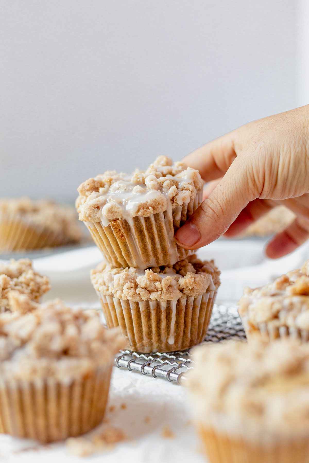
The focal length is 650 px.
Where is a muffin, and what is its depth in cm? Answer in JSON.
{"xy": [158, 303], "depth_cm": 36.9}
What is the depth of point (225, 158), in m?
0.44
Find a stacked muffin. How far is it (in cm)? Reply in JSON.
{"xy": [149, 256], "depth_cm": 37.1}
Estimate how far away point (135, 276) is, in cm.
36.9
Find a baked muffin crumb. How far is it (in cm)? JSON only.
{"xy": [157, 280], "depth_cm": 36.5}
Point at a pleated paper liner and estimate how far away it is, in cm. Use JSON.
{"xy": [144, 238], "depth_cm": 36.3}
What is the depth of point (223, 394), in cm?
24.9
